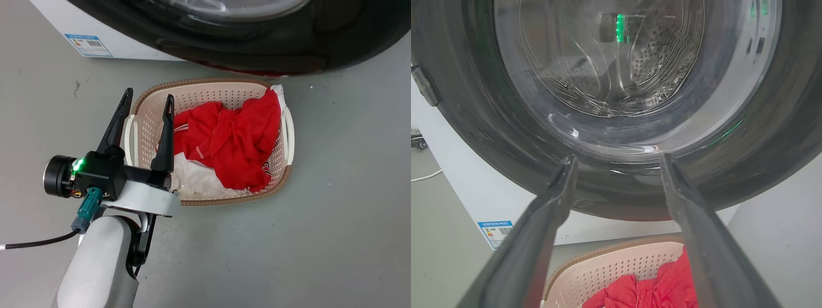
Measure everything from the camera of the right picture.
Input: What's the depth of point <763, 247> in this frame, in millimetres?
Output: around 555 mm
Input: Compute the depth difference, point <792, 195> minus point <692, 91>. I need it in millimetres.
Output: around 348 mm
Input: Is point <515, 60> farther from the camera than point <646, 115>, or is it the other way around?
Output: point <646, 115>
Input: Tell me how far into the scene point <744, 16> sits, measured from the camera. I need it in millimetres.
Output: around 273 mm
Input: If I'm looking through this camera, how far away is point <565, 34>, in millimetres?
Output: around 295 mm
